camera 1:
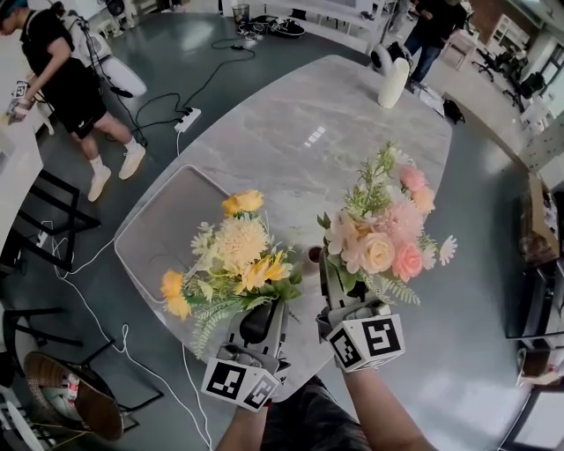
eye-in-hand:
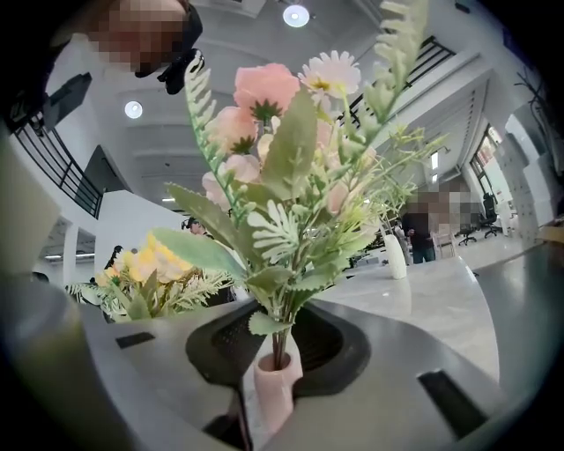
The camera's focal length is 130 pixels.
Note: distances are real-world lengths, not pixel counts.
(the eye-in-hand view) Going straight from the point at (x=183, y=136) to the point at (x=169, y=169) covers 143cm.
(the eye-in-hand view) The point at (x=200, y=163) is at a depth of 404cm.
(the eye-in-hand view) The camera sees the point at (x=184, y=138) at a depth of 311cm.
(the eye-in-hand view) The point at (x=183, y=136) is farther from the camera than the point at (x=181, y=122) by 41cm.
